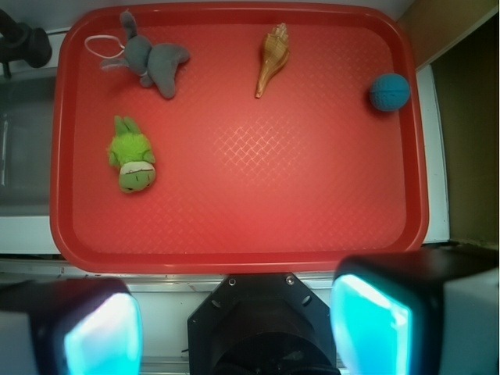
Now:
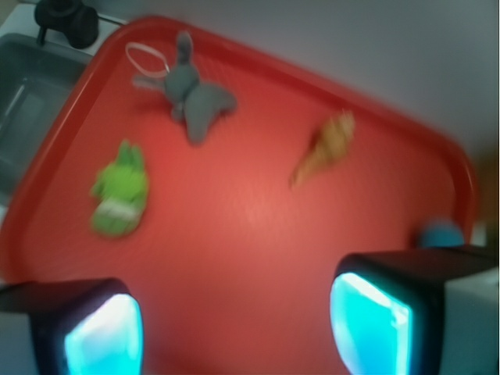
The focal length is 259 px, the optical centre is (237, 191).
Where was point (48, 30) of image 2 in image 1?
[10, 63]
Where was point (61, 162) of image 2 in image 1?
[74, 157]
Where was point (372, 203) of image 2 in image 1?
[326, 85]
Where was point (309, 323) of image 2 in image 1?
[313, 192]
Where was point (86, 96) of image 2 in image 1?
[68, 98]
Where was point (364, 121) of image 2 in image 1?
[294, 23]
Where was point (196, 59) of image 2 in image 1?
[142, 31]
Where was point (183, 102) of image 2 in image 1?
[146, 69]
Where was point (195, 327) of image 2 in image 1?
[232, 229]
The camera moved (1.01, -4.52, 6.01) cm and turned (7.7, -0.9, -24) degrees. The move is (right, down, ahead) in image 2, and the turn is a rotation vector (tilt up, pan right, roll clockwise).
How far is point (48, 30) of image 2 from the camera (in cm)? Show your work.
Match in image 1: (10, 63)
Lens distortion: too large to triangulate
Depth ≈ 26.7 cm
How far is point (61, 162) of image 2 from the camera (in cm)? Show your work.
Match in image 1: (74, 157)
Lens distortion: too large to triangulate
Depth ≈ 23.9 cm
